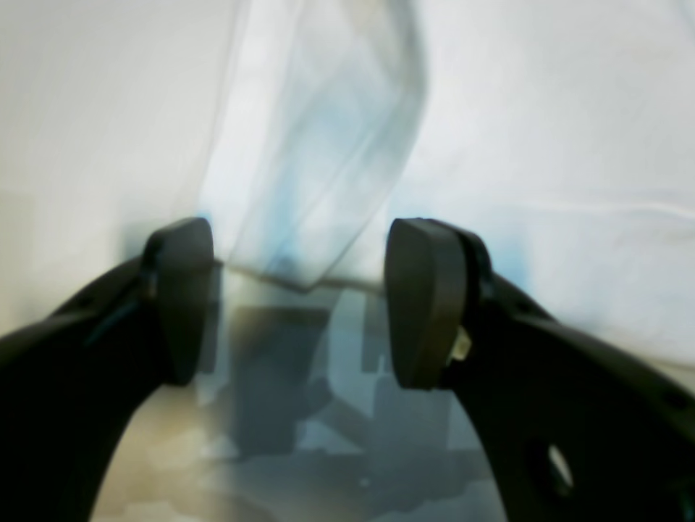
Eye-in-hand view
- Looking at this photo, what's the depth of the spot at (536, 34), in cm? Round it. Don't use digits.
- fifteen centimetres
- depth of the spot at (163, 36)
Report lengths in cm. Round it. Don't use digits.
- thirteen centimetres
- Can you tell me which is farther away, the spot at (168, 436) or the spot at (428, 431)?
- the spot at (428, 431)
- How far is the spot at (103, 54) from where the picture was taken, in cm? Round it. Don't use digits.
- twelve centimetres
